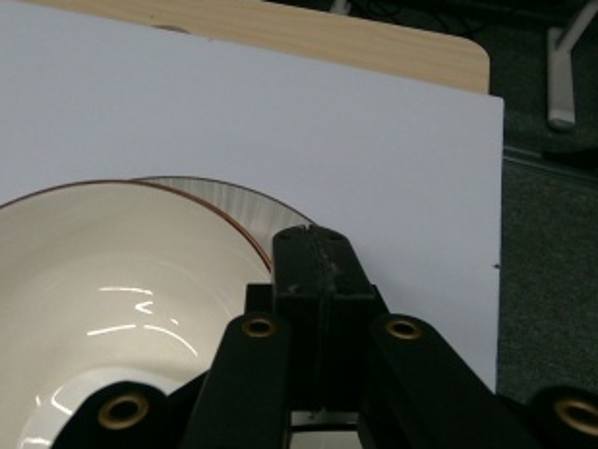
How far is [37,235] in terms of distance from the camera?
0.415 feet

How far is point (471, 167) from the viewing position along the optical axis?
0.244 metres

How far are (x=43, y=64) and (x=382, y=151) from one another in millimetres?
230

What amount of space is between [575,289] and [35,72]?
44.13 inches

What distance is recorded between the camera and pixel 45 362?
0.141m

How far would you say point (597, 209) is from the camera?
1.139m

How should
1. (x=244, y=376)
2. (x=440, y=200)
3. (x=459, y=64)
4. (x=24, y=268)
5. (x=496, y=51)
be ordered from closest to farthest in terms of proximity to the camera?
(x=244, y=376) < (x=24, y=268) < (x=440, y=200) < (x=459, y=64) < (x=496, y=51)

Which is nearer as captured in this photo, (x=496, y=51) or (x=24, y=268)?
(x=24, y=268)

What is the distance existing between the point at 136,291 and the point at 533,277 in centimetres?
105.9

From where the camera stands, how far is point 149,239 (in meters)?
0.139

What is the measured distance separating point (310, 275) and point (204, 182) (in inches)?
4.29

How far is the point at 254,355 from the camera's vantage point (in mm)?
66

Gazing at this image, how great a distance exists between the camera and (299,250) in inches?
4.09

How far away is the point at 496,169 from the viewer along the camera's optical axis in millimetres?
245

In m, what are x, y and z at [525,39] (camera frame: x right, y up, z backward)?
(0.799, 0.656, -1.560)

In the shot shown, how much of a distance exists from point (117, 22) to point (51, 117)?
10.4 cm

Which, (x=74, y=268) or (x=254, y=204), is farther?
(x=254, y=204)

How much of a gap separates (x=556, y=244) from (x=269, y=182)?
41.78 inches

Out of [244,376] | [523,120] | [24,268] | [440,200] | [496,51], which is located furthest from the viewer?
[496,51]

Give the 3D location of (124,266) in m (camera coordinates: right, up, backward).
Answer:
(-0.061, -0.015, -0.143)

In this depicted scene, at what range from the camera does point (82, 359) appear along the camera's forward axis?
148mm

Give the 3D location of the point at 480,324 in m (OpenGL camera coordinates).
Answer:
(0.080, -0.044, -0.192)

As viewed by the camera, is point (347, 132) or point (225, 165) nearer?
point (225, 165)
